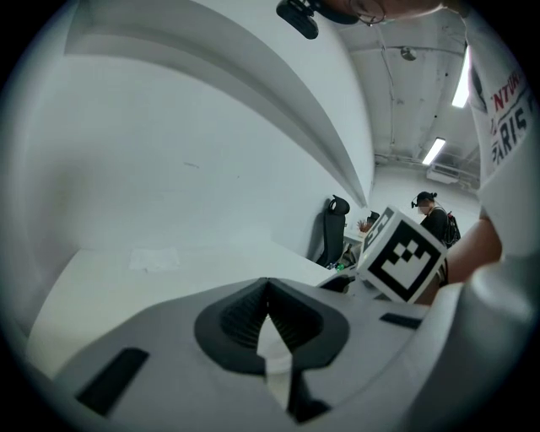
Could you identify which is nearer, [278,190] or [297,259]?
[297,259]

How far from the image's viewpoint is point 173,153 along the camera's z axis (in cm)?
29.2

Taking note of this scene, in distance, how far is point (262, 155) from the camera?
518mm

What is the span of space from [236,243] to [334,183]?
3.783 ft

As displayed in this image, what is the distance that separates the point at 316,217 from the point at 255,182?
2.412 feet

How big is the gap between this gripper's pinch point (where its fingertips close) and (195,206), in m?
0.378

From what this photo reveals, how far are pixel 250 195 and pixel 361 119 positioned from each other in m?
1.731

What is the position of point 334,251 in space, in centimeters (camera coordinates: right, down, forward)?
(63.1, 34.0, 114.3)

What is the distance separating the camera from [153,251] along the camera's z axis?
299 millimetres

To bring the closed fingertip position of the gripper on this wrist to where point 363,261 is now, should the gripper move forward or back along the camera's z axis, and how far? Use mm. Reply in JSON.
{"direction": "back", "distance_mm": 24}

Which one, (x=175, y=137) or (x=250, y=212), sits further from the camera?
(x=250, y=212)

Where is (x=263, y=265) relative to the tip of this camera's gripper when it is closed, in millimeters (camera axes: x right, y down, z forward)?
(-30, 117, 312)

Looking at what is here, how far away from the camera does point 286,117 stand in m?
0.551

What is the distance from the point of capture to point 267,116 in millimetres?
474

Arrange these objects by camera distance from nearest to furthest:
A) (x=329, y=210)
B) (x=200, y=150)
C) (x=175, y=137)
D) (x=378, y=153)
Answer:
1. (x=175, y=137)
2. (x=200, y=150)
3. (x=329, y=210)
4. (x=378, y=153)

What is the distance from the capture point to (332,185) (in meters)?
1.165

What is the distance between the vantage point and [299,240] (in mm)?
951

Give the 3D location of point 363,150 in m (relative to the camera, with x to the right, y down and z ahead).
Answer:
(1.253, -0.885, 1.373)

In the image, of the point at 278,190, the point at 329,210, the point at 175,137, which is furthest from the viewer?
the point at 329,210

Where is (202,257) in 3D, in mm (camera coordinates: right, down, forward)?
(-214, 131, 363)

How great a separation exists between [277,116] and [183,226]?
0.615m

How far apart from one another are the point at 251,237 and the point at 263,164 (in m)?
0.339

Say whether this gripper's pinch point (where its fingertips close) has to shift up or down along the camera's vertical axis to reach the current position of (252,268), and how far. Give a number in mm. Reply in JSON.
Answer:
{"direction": "down", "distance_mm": 114}

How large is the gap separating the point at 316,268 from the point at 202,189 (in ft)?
1.679

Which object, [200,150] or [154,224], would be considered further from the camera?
[200,150]

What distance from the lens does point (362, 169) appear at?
1.481 m

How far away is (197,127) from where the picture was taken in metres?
0.316
